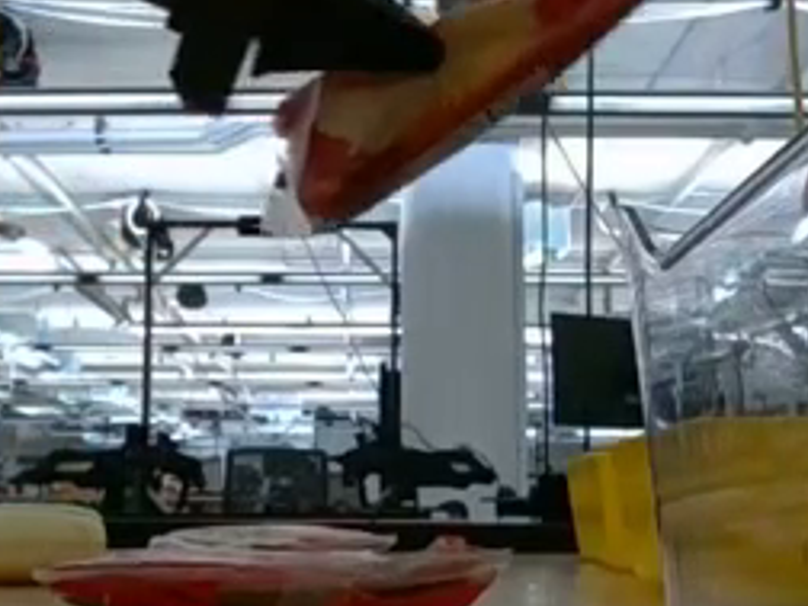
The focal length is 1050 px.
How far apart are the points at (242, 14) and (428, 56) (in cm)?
11.9
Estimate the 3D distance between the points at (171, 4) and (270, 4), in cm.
8.9
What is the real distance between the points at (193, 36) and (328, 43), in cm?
9.2
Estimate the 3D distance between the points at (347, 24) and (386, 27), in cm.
1.5
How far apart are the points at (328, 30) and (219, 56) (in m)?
0.09
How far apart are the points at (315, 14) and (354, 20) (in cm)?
1.5
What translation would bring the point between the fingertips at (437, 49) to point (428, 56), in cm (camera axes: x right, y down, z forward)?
-0.4, 0.4, -0.4
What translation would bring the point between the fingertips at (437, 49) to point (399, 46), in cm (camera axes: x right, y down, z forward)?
-1.6, 0.2, -1.0
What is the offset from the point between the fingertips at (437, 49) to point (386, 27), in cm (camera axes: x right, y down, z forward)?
-2.1, -0.3, -1.8
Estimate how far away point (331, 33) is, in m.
0.41
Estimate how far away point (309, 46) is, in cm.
40.6
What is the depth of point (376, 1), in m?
0.40
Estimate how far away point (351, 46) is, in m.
0.41
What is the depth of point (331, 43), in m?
0.41
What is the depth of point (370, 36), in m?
0.41
